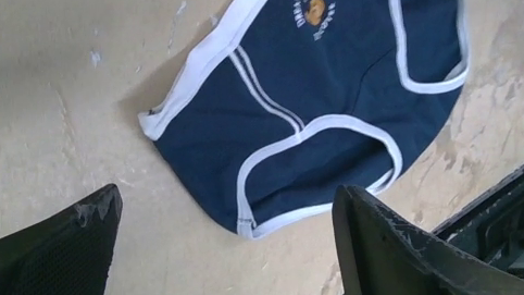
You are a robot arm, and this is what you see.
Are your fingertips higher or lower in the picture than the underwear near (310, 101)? lower
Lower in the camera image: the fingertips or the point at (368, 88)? the fingertips
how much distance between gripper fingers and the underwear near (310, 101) 6.6 in
